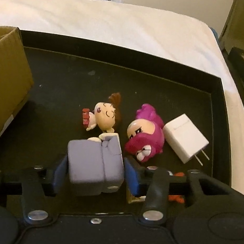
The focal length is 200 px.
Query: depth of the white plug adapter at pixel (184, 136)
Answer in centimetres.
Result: 20.5 cm or so.
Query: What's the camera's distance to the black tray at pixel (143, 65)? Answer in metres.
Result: It's roughly 0.280 m from the lens.
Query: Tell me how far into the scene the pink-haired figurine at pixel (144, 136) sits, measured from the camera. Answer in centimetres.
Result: 18.2 cm from the camera.
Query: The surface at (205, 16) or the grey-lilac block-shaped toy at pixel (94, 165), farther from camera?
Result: The more distant is the surface at (205, 16).
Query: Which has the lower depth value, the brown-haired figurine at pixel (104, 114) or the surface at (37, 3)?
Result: The brown-haired figurine at pixel (104, 114) is closer to the camera.
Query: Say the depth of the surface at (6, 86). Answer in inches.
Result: Depth: 6.3 in.
